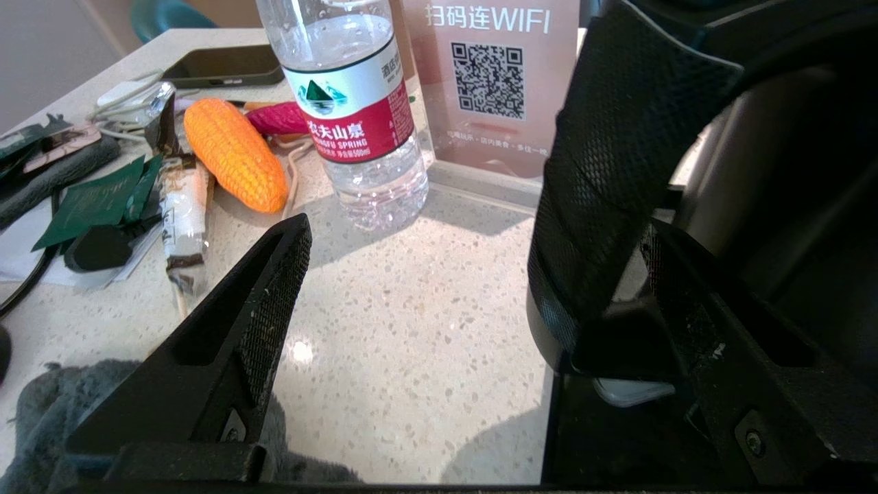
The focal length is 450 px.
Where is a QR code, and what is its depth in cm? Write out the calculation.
Location: (489, 64)
Edge pixels: (488, 44), (488, 113)
Apparent size = 113 − 44 = 69 px
Real size ≈ 4.1 cm
Distance = focal length × real size / apparent size = 450 × 4.1 / 69 = 26.7 cm
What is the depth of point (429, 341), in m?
0.24
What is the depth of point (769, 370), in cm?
7.2
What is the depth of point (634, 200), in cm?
8.6
